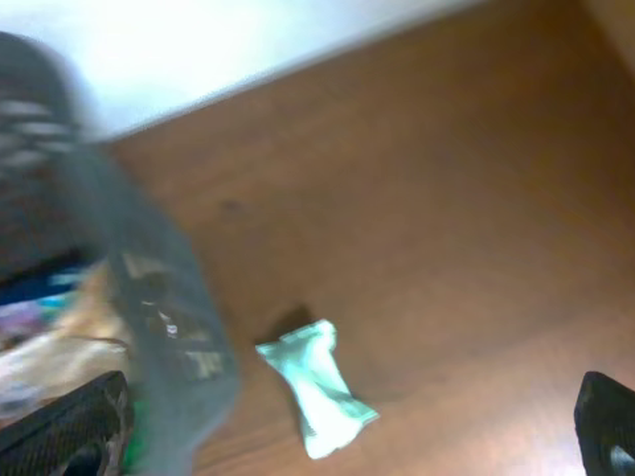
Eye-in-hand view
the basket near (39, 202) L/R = left
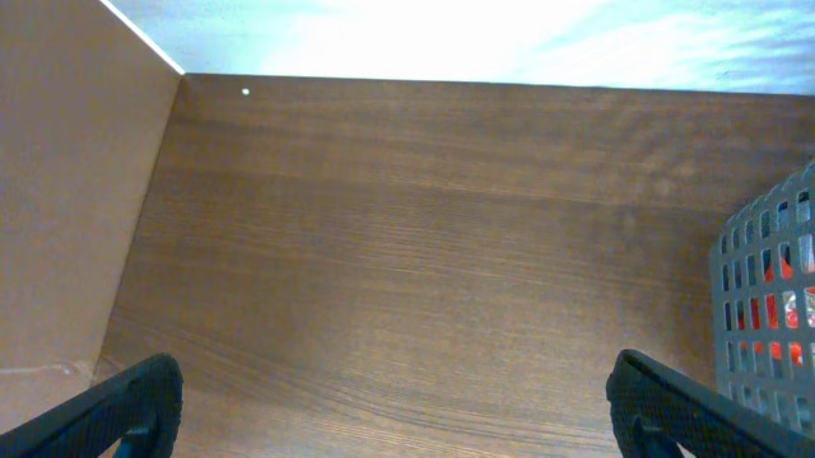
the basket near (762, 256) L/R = right
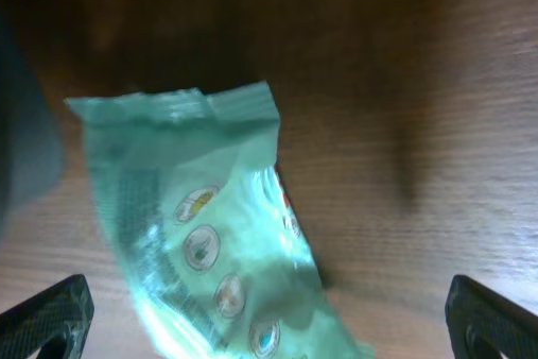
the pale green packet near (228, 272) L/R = left
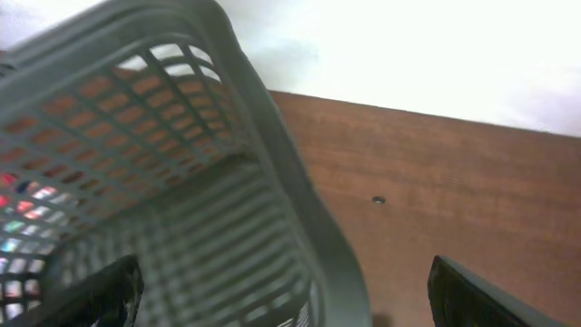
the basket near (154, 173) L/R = left
